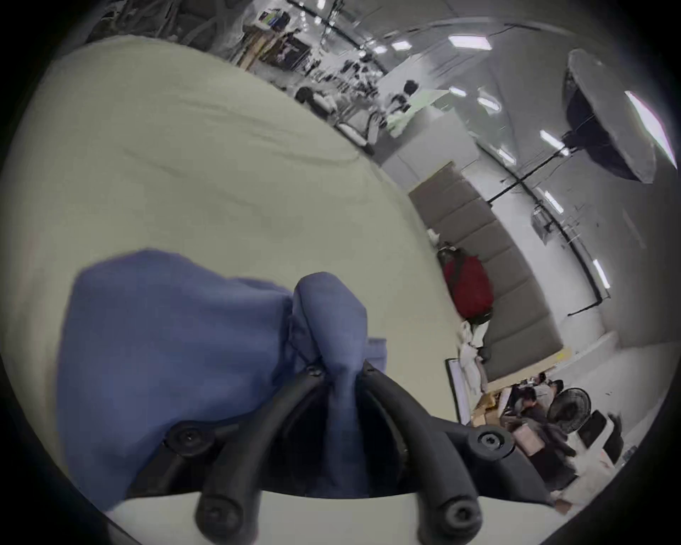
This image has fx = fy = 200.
What's the distance to the spot at (x=281, y=408) from the camera position? Answer: I'd say 61 millimetres.
From where this photo was taken, how far away is the spot at (x=281, y=413)? Answer: Close to 58 millimetres.
Using depth, how far is the spot at (x=281, y=413) from the spot at (x=281, y=408)? Answer: 2 millimetres or so.
